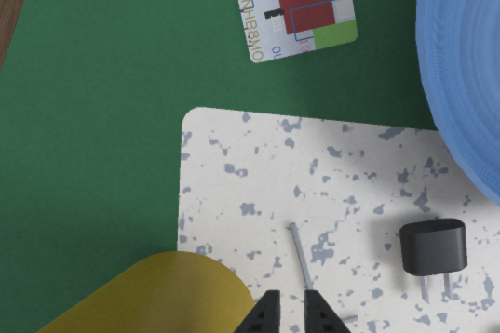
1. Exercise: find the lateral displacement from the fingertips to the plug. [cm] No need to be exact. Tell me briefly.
Around 7 centimetres to the right.
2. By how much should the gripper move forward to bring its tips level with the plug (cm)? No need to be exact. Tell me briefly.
4 centimetres more.
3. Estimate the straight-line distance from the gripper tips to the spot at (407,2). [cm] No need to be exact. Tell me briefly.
The gap is 15 centimetres.
